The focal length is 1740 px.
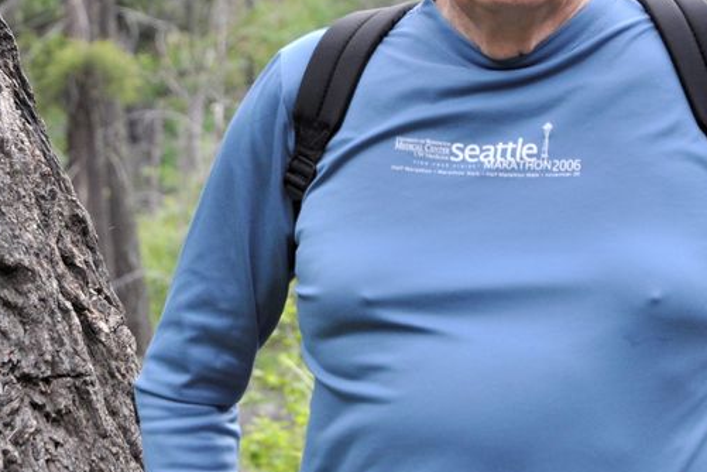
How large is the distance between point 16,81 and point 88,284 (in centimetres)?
42

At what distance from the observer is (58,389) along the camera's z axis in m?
3.02

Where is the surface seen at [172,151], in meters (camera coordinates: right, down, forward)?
(-2.64, -1.23, 25.27)

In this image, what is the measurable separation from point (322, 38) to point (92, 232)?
3.08 feet

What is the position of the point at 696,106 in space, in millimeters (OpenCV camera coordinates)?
(458, -175, 2392)

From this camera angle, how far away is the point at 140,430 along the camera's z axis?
9.27ft

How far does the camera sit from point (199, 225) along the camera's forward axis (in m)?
2.60

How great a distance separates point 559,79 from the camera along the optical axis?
2.41 m

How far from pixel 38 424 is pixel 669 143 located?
122cm

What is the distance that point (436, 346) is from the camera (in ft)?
7.59

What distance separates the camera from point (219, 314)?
8.61 feet

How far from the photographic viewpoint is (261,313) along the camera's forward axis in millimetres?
2671

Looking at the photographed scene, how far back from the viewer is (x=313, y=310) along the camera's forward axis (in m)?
2.42

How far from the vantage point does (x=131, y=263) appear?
45.4ft

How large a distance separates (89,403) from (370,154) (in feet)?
2.91

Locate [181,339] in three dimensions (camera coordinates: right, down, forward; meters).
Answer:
(-0.26, 0.16, 2.63)
